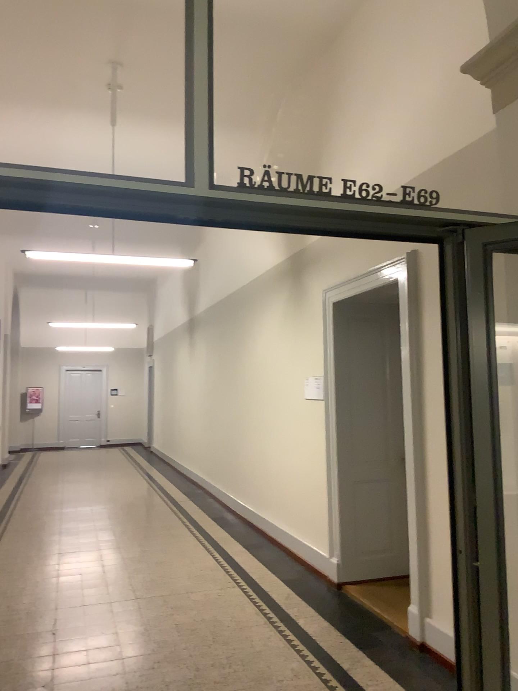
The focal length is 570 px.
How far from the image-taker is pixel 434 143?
3574 millimetres

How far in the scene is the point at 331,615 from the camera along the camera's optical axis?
407 cm

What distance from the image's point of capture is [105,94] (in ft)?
5.17

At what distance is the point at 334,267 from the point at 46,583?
3.51m

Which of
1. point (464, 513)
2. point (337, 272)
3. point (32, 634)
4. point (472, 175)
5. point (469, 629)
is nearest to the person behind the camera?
point (469, 629)

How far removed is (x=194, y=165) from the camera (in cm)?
162

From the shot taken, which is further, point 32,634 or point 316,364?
point 316,364

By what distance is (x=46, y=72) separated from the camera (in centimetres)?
152

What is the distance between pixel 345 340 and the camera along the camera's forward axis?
489 cm

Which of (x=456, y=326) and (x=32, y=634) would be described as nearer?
(x=456, y=326)

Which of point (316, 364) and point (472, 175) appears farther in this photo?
point (316, 364)

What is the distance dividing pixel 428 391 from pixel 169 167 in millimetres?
2544

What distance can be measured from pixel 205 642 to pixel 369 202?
3.07 metres

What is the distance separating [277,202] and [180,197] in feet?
0.94

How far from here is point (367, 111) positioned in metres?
4.43

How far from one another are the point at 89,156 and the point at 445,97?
2.69 m

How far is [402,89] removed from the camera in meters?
3.95

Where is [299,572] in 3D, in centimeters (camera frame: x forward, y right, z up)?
(497, 36, -203)

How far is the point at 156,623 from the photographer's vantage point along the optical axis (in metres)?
3.93

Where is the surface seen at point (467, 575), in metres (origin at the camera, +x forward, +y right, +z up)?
(1.67, 0.61, -0.69)

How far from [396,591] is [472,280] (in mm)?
3430

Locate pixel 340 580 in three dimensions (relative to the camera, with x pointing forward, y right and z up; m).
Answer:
(4.66, 0.67, -1.97)

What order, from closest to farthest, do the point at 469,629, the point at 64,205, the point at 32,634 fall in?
1. the point at 64,205
2. the point at 469,629
3. the point at 32,634
